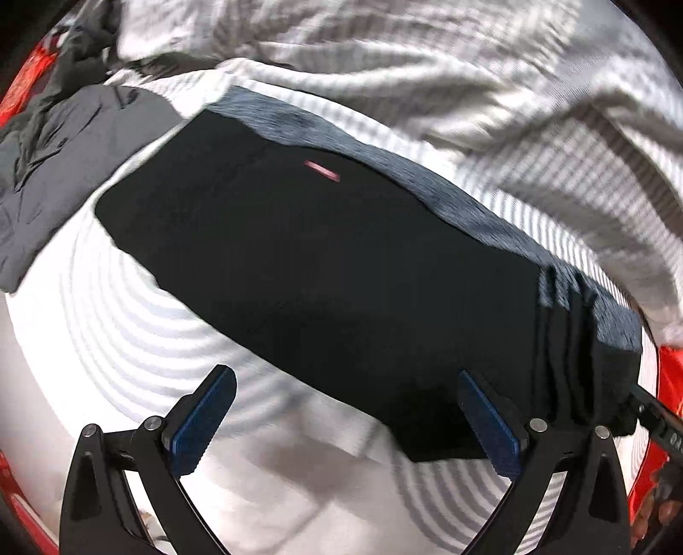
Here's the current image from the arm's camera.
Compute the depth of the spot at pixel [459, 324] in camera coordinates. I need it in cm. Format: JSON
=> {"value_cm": 17.5}
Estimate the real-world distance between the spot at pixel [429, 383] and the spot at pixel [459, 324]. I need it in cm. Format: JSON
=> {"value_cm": 4.8}
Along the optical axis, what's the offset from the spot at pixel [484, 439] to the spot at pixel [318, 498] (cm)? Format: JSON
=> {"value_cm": 7.7}
